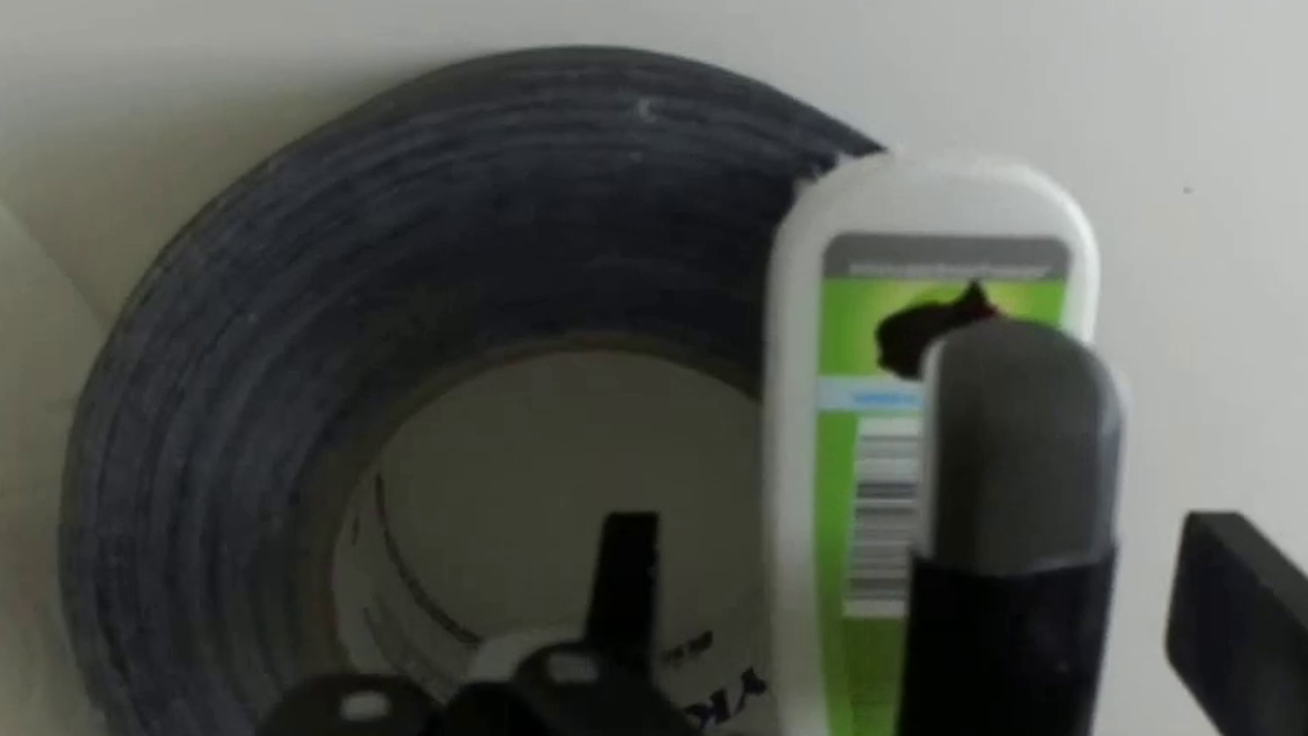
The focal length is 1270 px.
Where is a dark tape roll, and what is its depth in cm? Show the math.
Pixel: (536, 206)
Edges: (66, 615), (759, 84)
Apparent span = sqrt((759 - 66)**2 + (615 - 84)**2) = 873 px
Actual span ~ 12.4 cm
Depth = focal length * actual span / apparent span = 1270 * 12.4 / 873 = 18.0 cm
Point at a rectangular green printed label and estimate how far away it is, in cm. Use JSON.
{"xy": [913, 284], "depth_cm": 14.8}
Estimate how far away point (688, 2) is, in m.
0.207
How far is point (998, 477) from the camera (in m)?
0.117
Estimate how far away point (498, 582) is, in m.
0.238
